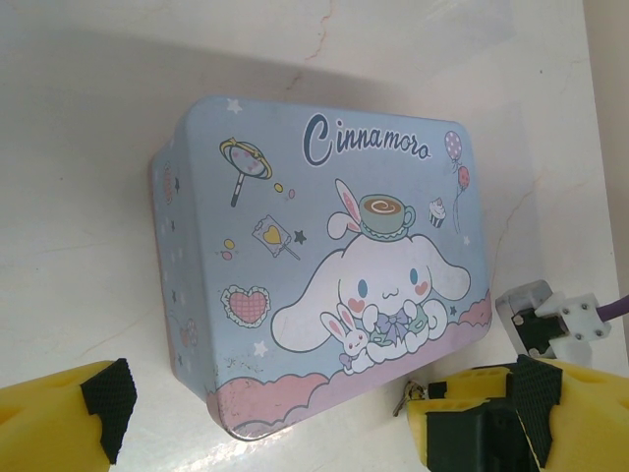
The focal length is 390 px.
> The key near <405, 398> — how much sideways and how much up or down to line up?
6.5 cm right, 16.2 cm down.
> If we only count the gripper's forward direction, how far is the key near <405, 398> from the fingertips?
13.7 cm.
